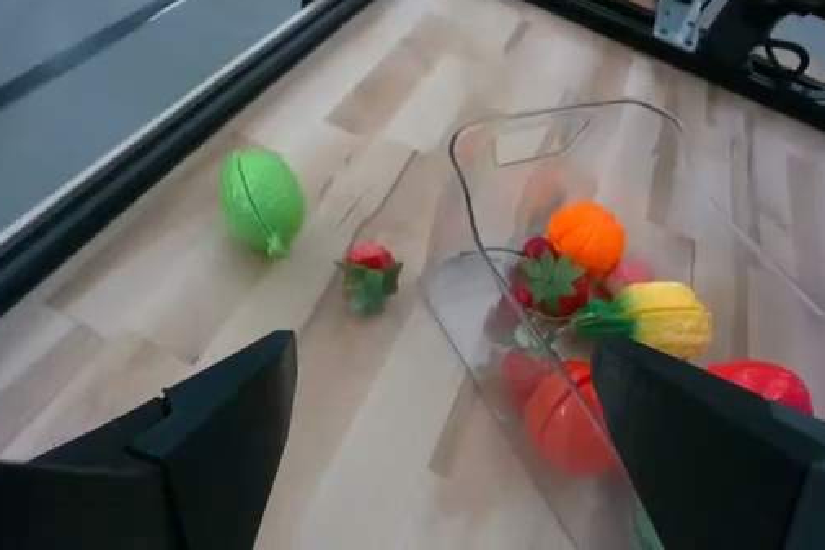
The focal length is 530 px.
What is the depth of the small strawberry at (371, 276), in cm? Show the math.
Real size: about 3.5 cm
Edge pixels: (345, 285), (402, 267)
Size in pixels = sqrt((402 - 345)^2 + (285 - 267)^2) = 60 px
Depth = focal length * real size / size in pixels = 530 * 3.5 / 60 = 30.9 cm
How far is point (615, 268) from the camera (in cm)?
35.2
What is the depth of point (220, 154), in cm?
36.7
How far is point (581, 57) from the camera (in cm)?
56.5
